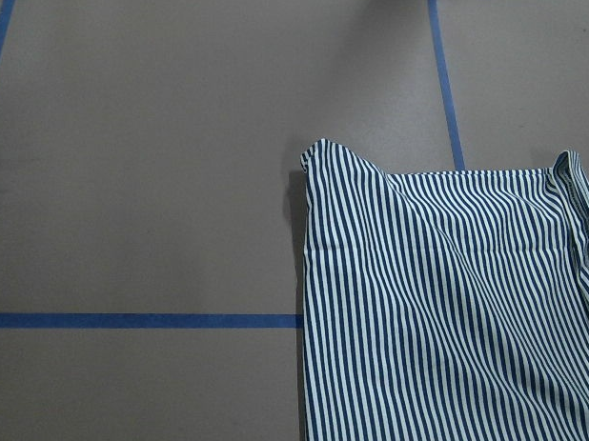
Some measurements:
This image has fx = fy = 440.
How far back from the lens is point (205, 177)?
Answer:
13.9 inches, roughly.
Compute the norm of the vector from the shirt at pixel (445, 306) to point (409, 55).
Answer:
Just about 9.7 inches.
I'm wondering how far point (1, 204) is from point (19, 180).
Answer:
That's roughly 0.8 inches.
